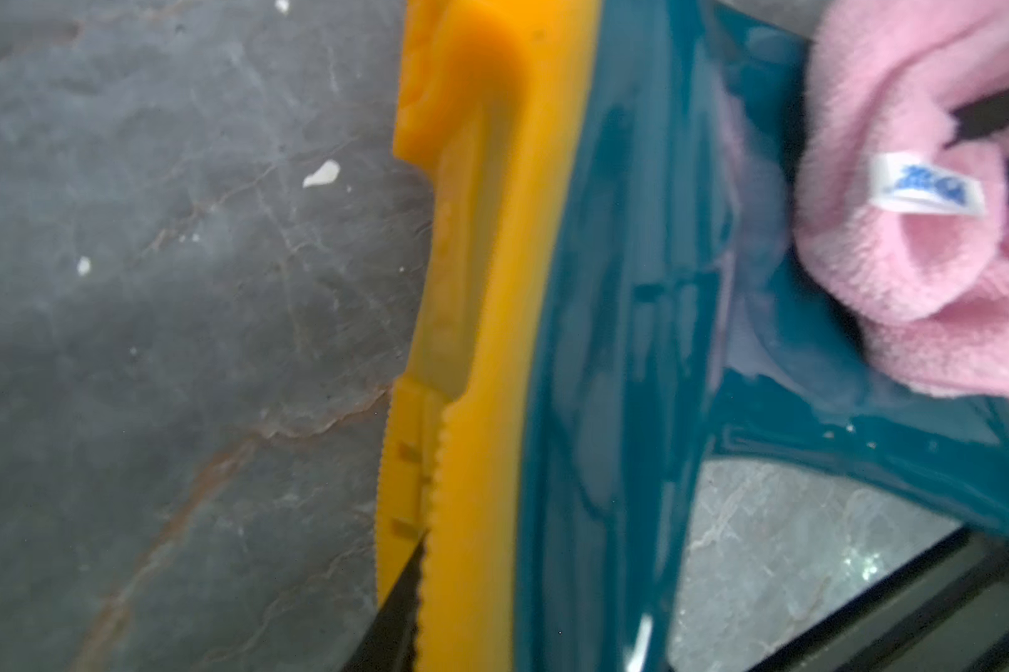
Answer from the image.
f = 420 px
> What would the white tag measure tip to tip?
About 3.1 centimeters.
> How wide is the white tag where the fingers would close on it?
About 1.5 centimeters.
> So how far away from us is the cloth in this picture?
About 12.7 centimeters.
